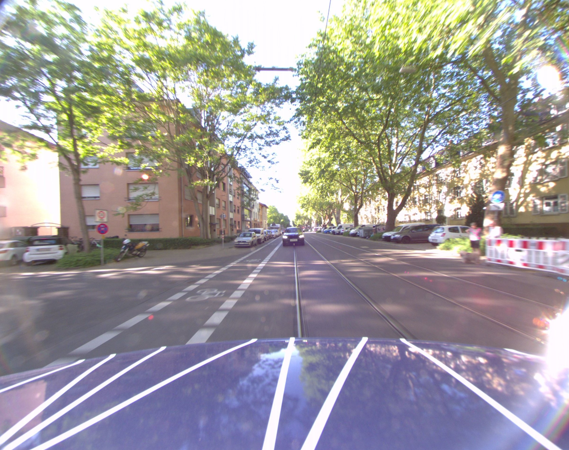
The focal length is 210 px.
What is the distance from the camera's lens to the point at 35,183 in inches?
975

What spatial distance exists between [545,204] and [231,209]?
38.2 m

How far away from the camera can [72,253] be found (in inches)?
553

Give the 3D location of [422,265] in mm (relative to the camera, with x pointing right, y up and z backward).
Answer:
(5490, -1622, -8296)

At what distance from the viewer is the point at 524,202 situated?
796 inches

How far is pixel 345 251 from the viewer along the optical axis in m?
13.9

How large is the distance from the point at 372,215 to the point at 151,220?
54.8 m

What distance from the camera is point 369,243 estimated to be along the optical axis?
2026 centimetres

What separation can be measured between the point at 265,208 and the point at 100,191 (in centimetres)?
5623

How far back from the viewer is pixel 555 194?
17.8m

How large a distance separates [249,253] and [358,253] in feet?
25.5

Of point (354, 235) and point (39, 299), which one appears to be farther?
point (354, 235)

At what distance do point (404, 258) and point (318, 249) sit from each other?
6.43 metres

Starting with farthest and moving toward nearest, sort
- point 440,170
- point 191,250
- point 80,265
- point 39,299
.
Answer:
point 440,170 > point 191,250 > point 80,265 > point 39,299

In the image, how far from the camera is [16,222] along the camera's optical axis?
2296cm

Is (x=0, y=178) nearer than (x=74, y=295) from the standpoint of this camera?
No

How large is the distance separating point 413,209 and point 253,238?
33964 millimetres

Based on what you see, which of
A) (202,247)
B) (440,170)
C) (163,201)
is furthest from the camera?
(440,170)

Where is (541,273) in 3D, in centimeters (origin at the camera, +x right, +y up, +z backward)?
(756, -142, -596)

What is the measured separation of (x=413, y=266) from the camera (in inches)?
325

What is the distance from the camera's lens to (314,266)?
896 cm

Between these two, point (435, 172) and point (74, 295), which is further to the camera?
point (435, 172)

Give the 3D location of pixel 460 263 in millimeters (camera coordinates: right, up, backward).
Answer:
(7329, -1603, -8582)
